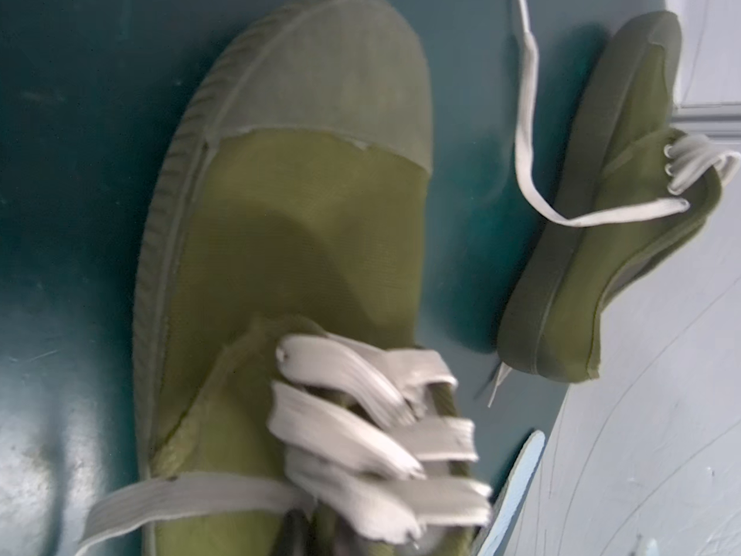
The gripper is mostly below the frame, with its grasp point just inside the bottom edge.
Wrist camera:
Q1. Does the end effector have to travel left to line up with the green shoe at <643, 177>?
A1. No

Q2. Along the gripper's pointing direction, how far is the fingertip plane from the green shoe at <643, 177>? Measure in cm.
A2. 18.9

